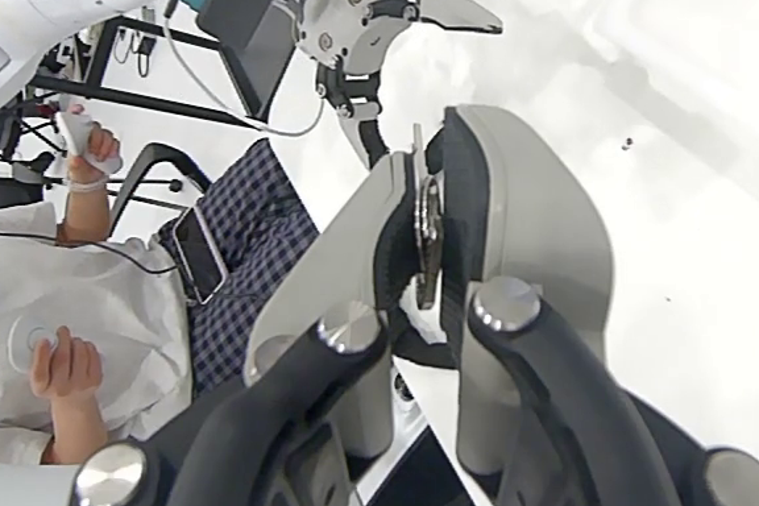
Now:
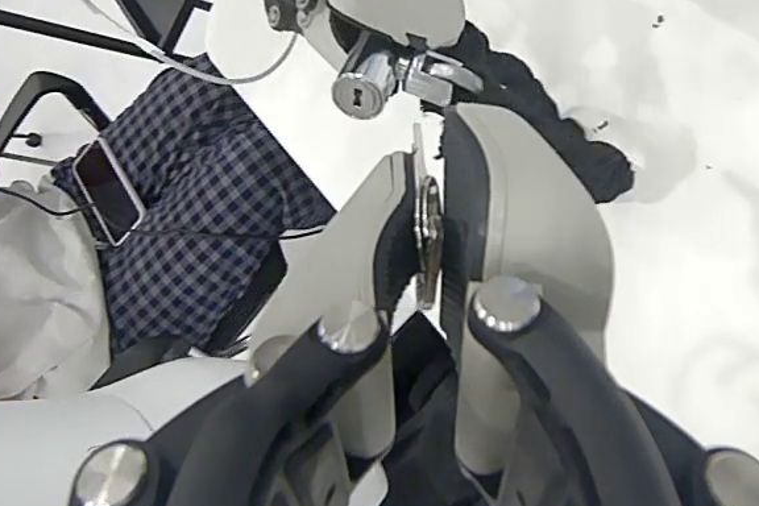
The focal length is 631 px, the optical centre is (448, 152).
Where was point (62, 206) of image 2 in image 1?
[162, 263]
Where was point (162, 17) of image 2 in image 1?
[263, 88]
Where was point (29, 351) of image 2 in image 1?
[129, 390]
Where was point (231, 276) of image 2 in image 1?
hidden
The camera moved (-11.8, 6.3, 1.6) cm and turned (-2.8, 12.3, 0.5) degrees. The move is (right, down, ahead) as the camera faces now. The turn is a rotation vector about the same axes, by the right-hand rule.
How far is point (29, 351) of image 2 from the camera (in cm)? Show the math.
Same point in image 1: (129, 390)
Lens distortion: too large to triangulate
Depth: about 78.0 cm
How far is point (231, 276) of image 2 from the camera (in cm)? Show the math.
Same point in image 1: hidden, so can't triangulate
Depth: about 82.5 cm
